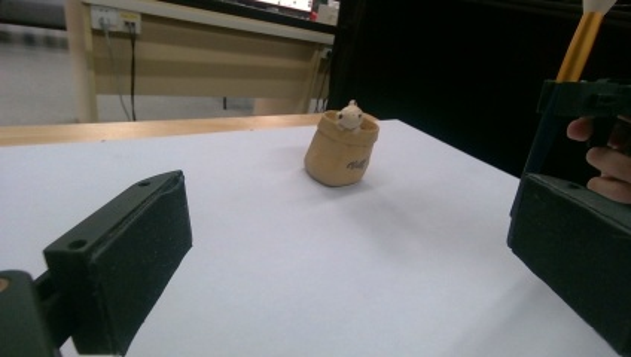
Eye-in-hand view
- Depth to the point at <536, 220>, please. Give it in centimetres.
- 8.2 centimetres
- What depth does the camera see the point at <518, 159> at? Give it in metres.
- 1.103 metres
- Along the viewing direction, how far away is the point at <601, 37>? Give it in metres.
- 0.937 metres
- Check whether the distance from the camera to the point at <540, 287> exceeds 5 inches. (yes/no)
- Yes
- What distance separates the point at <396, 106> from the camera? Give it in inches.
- 58.4 inches
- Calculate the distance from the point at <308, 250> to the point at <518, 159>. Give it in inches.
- 42.5 inches
